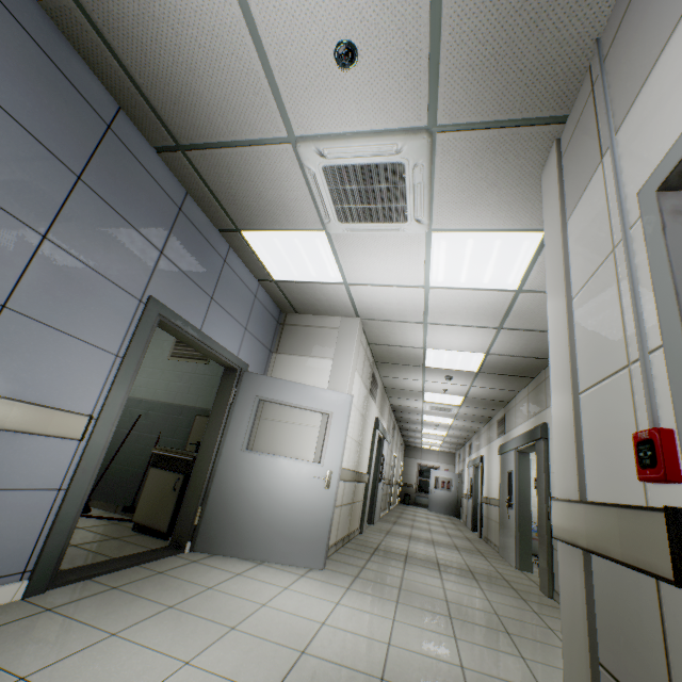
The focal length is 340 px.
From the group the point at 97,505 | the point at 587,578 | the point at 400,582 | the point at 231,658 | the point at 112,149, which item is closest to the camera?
the point at 587,578

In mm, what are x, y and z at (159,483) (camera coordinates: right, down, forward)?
(-2221, 1739, 4168)

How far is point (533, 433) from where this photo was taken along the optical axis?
18.7ft

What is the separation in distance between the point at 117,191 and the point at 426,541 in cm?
821

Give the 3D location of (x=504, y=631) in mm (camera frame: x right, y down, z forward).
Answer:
(1499, 2661, 3125)

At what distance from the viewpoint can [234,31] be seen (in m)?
1.95

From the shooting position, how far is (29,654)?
166 cm

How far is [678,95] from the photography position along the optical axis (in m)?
1.07

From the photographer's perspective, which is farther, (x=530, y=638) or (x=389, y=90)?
(x=530, y=638)

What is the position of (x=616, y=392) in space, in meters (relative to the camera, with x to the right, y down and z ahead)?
(1.03, 0.19, 1.28)

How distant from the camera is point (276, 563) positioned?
12.3 feet

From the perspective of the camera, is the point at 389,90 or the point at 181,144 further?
the point at 181,144

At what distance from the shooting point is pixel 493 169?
247 centimetres

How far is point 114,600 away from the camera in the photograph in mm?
2346

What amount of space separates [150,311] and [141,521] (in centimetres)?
275

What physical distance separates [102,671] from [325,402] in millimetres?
3057

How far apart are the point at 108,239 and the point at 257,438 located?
3185 mm

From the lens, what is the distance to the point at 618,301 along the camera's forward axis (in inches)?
51.9

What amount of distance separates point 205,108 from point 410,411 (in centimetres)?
1015

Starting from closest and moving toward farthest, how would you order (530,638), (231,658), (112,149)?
(231,658), (112,149), (530,638)

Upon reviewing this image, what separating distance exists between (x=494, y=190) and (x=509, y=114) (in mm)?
597

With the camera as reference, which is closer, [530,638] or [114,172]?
[114,172]

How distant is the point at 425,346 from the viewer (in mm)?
5840
